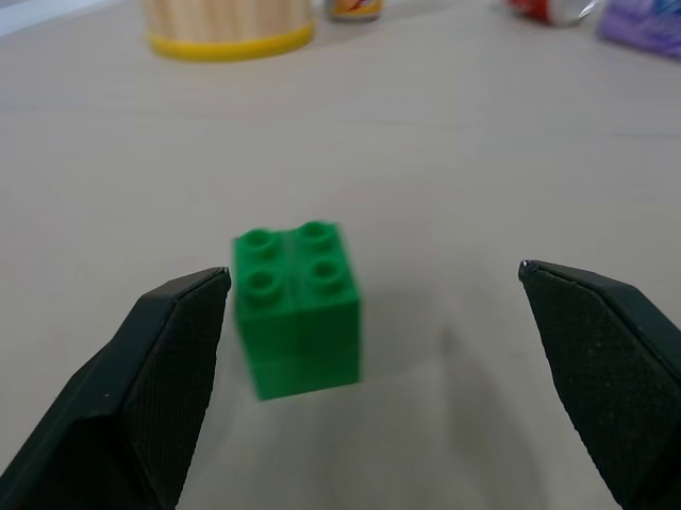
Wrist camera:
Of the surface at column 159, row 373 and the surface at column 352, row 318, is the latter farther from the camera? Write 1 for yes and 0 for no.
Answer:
1
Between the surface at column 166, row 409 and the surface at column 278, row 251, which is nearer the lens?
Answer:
The surface at column 166, row 409
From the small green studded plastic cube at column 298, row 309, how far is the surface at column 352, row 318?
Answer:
0.6 inches
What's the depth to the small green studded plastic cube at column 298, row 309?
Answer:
4.2 inches
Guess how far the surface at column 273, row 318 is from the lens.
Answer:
4.2 inches
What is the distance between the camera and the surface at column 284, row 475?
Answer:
4.2 inches
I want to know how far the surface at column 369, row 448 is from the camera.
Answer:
4.5 inches
